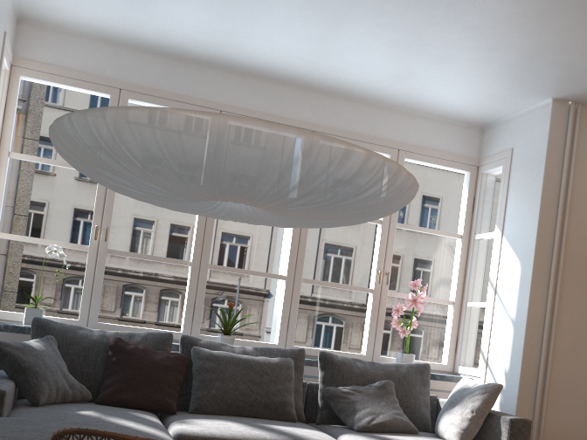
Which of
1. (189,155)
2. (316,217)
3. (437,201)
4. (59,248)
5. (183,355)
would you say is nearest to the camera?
(189,155)

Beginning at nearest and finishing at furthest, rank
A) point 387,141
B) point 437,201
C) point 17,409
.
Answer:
point 17,409 < point 387,141 < point 437,201

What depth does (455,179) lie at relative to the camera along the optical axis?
55.8 metres

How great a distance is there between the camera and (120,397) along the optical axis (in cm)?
436

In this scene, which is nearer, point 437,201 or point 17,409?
point 17,409

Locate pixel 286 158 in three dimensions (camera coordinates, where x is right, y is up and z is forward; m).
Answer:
(-0.02, 0.20, 2.57)

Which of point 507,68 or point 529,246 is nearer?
point 507,68

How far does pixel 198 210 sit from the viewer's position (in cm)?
335

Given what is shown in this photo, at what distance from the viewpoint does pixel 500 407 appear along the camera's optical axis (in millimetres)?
5171

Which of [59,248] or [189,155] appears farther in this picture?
[59,248]

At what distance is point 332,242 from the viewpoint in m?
56.4

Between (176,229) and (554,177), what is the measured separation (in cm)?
5596

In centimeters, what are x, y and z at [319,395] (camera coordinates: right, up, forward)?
(16, -114, 494)

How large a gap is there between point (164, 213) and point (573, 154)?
56.4m

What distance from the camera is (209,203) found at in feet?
10.7

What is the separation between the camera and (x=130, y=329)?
5.31 meters

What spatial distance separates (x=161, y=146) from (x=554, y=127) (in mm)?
3484

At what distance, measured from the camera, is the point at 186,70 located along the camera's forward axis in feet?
18.4

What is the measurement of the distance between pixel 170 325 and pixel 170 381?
182ft

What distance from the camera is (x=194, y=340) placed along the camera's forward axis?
4843 millimetres

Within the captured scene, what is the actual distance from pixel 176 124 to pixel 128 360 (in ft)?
7.73

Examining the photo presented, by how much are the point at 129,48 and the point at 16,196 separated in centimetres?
5775

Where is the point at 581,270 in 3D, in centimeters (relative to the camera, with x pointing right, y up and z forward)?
(199, -34, 522)
